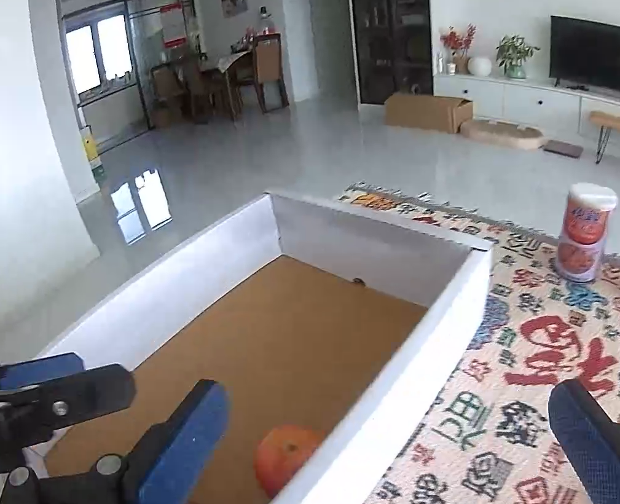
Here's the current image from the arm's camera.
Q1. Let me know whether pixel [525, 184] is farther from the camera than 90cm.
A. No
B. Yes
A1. B.

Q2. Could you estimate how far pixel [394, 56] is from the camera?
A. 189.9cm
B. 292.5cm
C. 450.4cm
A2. B.

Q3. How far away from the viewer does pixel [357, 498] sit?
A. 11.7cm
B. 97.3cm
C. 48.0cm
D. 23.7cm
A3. D.

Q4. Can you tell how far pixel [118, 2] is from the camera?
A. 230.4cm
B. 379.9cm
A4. B.

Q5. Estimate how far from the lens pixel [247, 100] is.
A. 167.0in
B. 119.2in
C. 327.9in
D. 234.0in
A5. A.

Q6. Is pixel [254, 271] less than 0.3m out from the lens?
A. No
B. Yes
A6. A.

